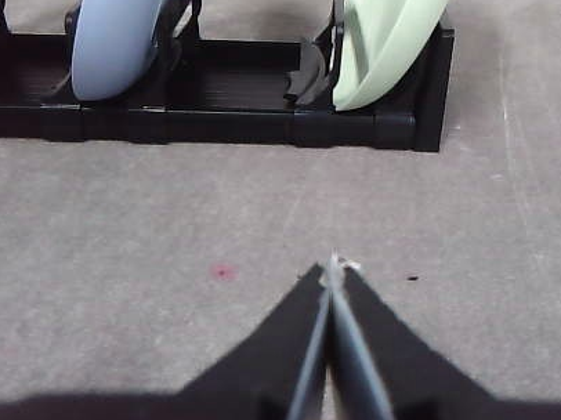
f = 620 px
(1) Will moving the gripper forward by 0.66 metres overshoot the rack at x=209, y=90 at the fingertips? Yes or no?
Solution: yes
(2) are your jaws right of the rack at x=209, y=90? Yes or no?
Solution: yes
